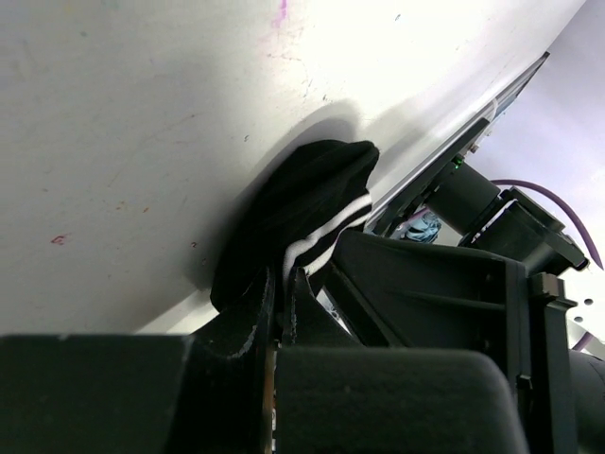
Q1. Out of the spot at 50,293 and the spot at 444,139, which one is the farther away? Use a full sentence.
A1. Between the spot at 444,139 and the spot at 50,293, the one that lies farther from the camera is the spot at 444,139.

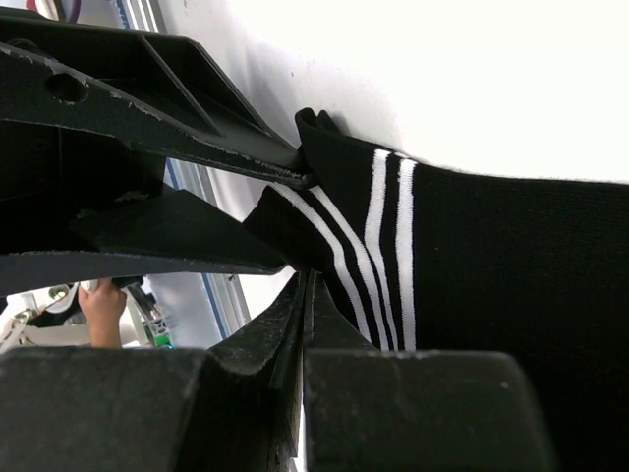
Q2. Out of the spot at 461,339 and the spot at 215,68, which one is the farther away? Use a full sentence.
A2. Between the spot at 215,68 and the spot at 461,339, the one that lies farther from the camera is the spot at 215,68.

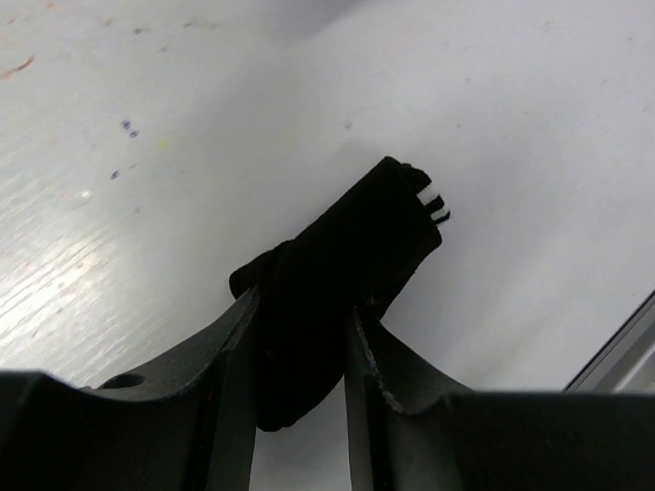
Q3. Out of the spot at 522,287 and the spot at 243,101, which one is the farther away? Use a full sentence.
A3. Between the spot at 243,101 and the spot at 522,287, the one that lies farther from the camera is the spot at 522,287.

